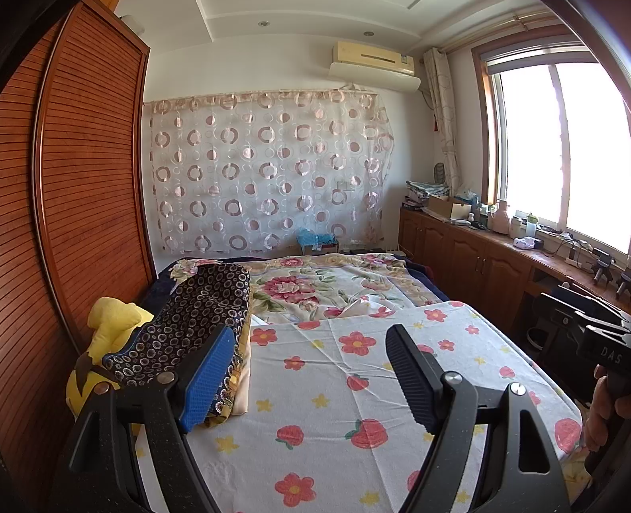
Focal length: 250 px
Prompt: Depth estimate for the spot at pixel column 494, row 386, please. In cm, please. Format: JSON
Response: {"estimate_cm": 27.7}

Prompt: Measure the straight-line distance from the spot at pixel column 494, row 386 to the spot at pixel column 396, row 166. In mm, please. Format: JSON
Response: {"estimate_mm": 2184}

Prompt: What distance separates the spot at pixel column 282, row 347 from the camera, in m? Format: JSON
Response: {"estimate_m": 0.415}

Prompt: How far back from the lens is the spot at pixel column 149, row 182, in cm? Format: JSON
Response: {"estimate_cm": 173.9}

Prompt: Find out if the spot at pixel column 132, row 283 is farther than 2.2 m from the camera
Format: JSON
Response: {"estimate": false}

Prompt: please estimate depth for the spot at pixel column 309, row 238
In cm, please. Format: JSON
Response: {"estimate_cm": 207.1}

